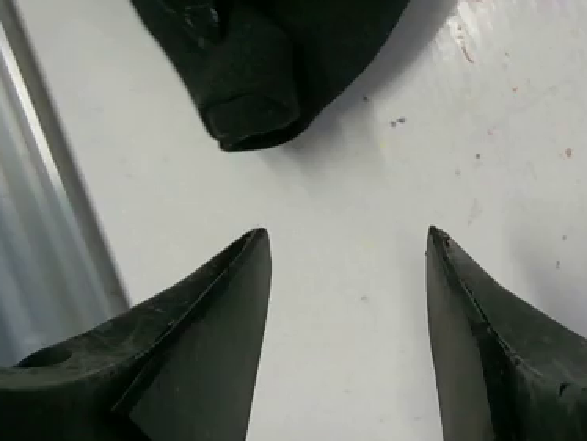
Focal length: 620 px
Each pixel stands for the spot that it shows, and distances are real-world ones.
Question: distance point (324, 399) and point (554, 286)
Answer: About 0.119 meters

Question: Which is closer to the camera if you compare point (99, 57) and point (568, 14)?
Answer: Point (568, 14)

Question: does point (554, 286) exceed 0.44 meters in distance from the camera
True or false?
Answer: False

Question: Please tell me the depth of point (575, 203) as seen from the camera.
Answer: About 0.201 meters

